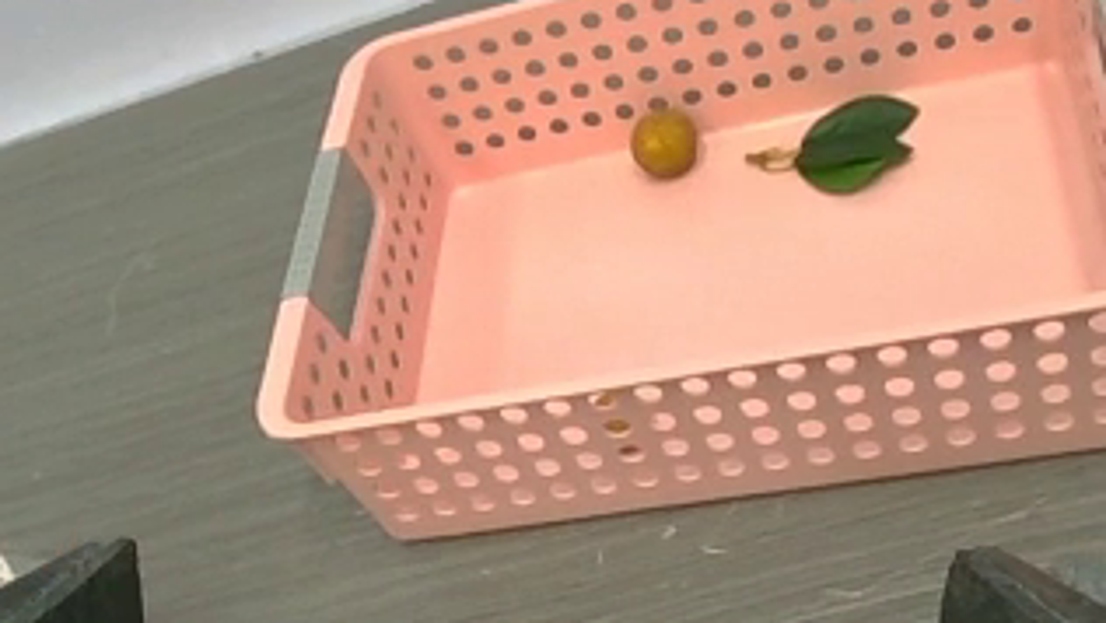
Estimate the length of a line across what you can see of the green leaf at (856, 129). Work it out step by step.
Physical size ≈ 4.3 cm
Edges: (803, 138), (910, 121)
Apparent size = sqrt((910 - 803)^2 + (138 - 121)^2) = 108 px
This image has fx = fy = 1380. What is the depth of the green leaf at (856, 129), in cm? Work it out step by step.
Depth = focal length * physical size / apparent size = 1380 * 4.3 / 108 = 54.9 cm
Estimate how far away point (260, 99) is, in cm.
73.2
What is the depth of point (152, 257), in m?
0.680
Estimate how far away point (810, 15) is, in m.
0.546
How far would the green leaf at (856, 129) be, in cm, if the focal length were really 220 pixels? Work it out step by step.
Depth = focal length * physical size / apparent size = 220 * 4.3 / 108 = 8.8 cm
